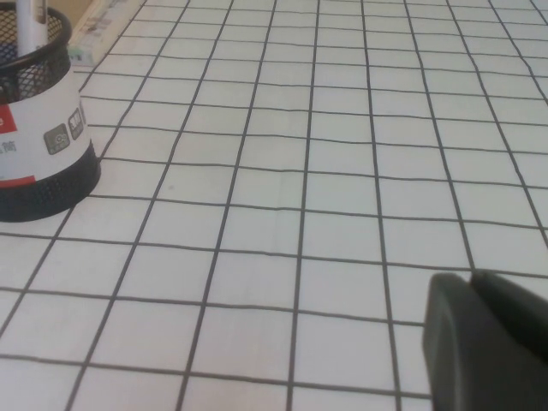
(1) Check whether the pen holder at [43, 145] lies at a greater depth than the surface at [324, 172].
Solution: no
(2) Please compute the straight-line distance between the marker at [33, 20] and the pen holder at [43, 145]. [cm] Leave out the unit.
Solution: 7.0
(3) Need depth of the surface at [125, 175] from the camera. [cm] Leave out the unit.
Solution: 34.8
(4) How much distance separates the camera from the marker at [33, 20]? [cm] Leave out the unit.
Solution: 25.5
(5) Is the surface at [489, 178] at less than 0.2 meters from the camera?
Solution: no
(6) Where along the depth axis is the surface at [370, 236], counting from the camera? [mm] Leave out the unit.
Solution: 307
